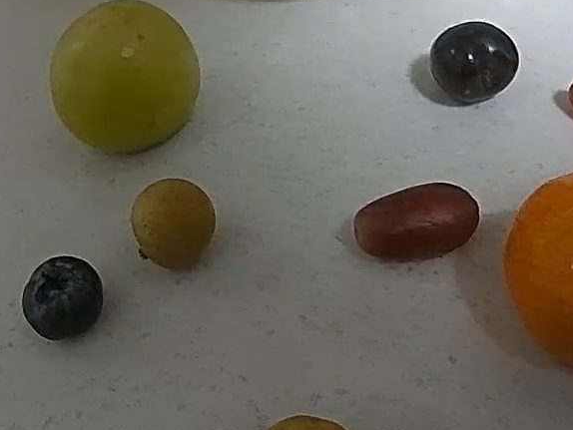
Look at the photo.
Suppose the picture is spun 180°: on which side of the reddish oval fruit near (412, 224) does the green-yellow fruit near (124, 67) land, right or left? -> Right
If you stood facing the lens, would the green-yellow fruit near (124, 67) be on your right compared to the reddish oval fruit near (412, 224)? -> Yes
